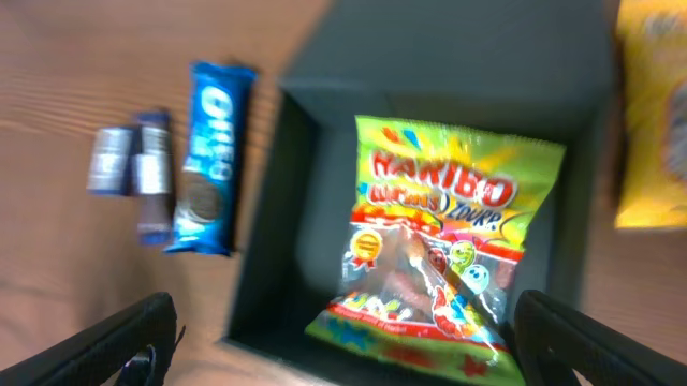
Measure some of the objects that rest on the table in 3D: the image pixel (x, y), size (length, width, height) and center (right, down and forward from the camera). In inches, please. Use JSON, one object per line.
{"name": "blue Oreo packet", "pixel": [204, 216], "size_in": [7.1, 1.8, 1.7], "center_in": [-4.7, -1.4, 12.8]}

